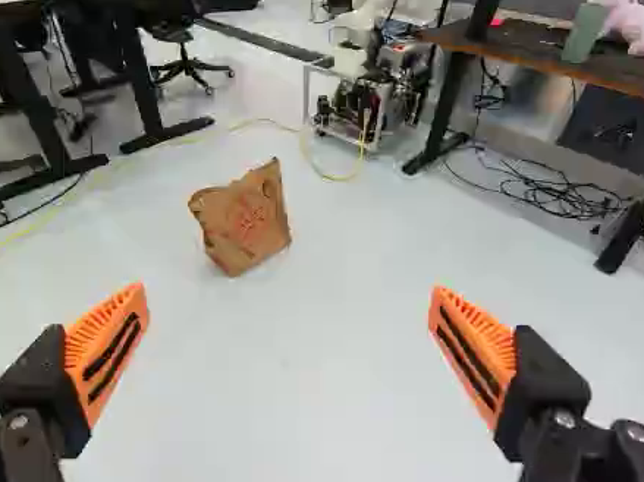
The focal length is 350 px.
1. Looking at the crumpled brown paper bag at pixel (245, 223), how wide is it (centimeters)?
33.0 cm
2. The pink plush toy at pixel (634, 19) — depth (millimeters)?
1197 mm
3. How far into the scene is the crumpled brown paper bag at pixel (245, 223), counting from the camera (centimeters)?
125.6 cm
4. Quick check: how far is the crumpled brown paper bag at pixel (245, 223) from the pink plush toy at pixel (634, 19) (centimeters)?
154.6 cm
